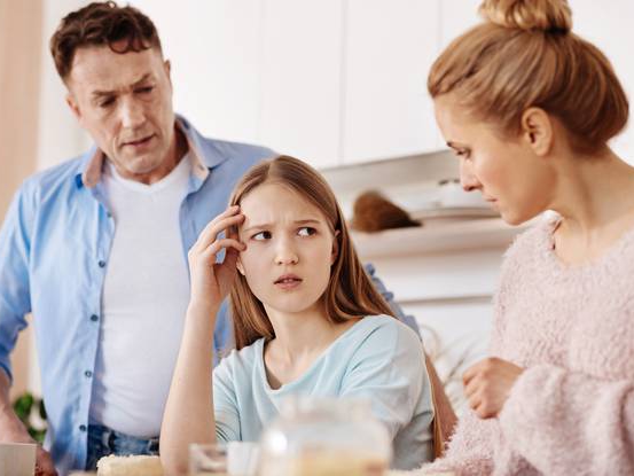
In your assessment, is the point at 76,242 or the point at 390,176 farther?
the point at 390,176

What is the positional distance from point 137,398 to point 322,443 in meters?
1.54

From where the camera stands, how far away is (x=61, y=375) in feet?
7.78

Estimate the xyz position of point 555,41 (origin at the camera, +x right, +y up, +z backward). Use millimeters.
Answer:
(289, 237, -1198)

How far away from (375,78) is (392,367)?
185 centimetres

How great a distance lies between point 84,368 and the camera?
2.30 meters

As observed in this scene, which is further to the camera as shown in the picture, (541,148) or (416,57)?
(416,57)

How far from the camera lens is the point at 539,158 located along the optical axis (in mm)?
1204

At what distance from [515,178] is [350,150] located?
6.91ft

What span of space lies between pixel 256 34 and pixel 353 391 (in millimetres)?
2375

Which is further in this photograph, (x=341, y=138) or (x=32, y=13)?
(x=32, y=13)

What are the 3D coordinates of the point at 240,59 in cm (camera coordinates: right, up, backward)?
(-29, 67, -370)

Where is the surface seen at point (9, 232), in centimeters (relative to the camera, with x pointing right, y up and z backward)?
(-80, 1, -255)

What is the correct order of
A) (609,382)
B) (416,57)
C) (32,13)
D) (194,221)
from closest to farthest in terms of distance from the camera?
(609,382), (194,221), (416,57), (32,13)

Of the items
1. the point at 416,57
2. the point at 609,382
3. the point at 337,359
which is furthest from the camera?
the point at 416,57

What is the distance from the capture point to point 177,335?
7.31 feet

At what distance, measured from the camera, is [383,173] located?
3.19m

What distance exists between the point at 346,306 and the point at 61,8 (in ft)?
10.3

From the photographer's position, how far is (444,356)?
306 centimetres

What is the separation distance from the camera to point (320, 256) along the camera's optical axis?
1643 mm

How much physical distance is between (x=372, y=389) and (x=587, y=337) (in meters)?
0.41

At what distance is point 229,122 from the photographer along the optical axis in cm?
369

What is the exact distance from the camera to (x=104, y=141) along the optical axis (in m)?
2.32
